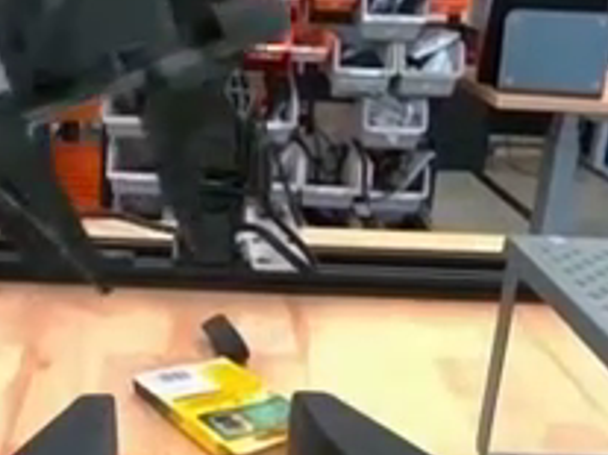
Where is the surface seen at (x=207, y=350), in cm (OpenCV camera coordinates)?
(-7.2, 8.9, 68.2)

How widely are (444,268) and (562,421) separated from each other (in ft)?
0.80

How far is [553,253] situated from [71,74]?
0.27 meters

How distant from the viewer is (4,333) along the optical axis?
67.3cm

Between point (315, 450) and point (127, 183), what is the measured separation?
2.41 metres

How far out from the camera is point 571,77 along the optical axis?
2.41m

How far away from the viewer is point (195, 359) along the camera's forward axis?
2.195 feet

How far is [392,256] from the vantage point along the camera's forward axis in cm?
87.6

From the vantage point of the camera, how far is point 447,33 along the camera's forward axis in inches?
95.46

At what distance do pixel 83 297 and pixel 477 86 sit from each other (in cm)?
186.6

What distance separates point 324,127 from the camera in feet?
8.29

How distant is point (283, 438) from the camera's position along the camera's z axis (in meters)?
0.55

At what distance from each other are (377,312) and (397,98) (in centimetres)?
168.6

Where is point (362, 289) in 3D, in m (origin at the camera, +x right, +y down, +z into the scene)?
(0.044, 0.053, 0.823)

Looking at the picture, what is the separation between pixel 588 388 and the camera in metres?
0.69

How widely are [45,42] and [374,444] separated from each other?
1.016 ft

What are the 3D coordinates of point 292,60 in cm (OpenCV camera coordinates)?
(-4.3, -41.2, 240.3)

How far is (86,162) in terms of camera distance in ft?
9.00
